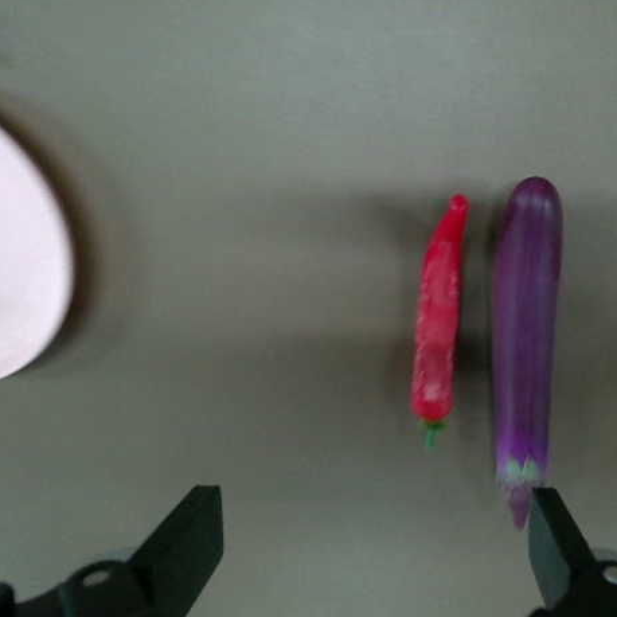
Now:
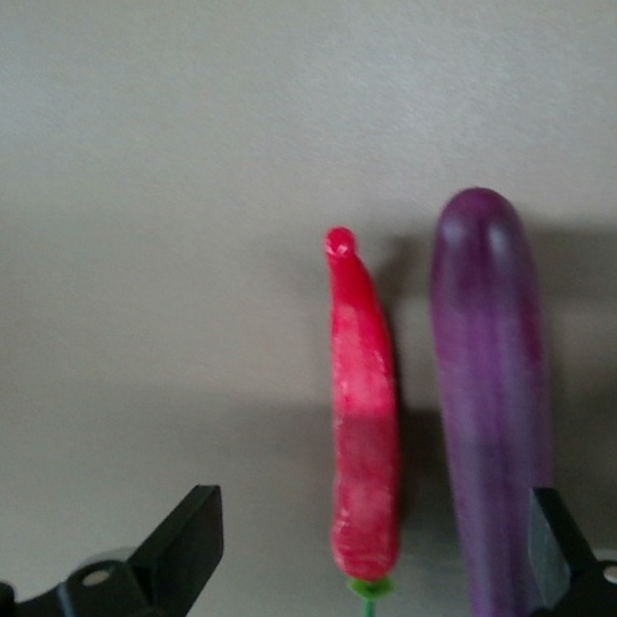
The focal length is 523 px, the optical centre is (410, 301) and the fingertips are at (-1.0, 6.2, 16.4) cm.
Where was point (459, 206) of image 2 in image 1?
[527, 186]
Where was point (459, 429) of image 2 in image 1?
[506, 319]
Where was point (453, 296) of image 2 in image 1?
[517, 238]
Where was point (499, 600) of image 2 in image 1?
[519, 424]
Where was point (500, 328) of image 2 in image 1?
[542, 259]
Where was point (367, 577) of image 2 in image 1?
[433, 417]
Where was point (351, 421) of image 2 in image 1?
[430, 317]
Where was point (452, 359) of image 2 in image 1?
[510, 277]
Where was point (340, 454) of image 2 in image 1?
[421, 338]
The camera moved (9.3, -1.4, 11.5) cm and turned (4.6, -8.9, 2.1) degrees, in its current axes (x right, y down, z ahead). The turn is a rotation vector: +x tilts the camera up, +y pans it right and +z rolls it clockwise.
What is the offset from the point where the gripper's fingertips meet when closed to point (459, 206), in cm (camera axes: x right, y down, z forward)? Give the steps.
Same point in image 1: (527, 186)
Lens distortion: small
Corrected for the turn = (527, 186) rotated by (-4.6, 8.9, -2.1) degrees = (610, 219)
Parallax in x = 610 - 459 = 151 px
Pixels from centre = 610 - 410 = 200 px
Depth = (focal length * move right - pixels from centre * move ahead) / parallax = (523 * 9.3 - 200 * 11.5) / 151 = (4863.9 - 2300) / 151 = 2563.9 / 151 = 17.0 cm
Right of the camera = (x - centre x) * depth / focal length = (459 - 410) * 17.0 / 523 = 1.6 cm
Down from the camera = (y - centre y) * depth / focal length = (206 - 301) * 17.0 / 523 = -3.1 cm
Offset = (right, down, depth) - fingertips = (1.6, -3.1, 17.0) - (-1.0, 6.2, 16.4) = (2.6, -9.3, 0.6) cm
Between the fingers? no
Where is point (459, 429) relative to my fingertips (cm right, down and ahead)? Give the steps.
Same point in image 1: (506, 319)
Lens distortion: small
Corrected for the turn = (506, 319) rotated by (-4.6, 8.9, -2.1) degrees = (595, 358)
Parallax in x = 595 - 459 = 136 px
Pixels from centre = 595 - 410 = 185 px
Depth = (focal length * move right - pixels from centre * move ahead) / parallax = (523 * 9.3 - 185 * 11.5) / 136 = (4863.9 - 2127.5) / 136 = 2736.4 / 136 = 20.1 cm
Right of the camera = (x - centre x) * depth / focal length = (459 - 410) * 20.1 / 523 = 1.9 cm
Down from the camera = (y - centre y) * depth / focal length = (429 - 301) * 20.1 / 523 = 4.9 cm
Offset = (right, down, depth) - fingertips = (1.9, 4.9, 20.1) - (-1.0, 6.2, 16.4) = (2.9, -1.3, 3.7) cm
Between the fingers? no
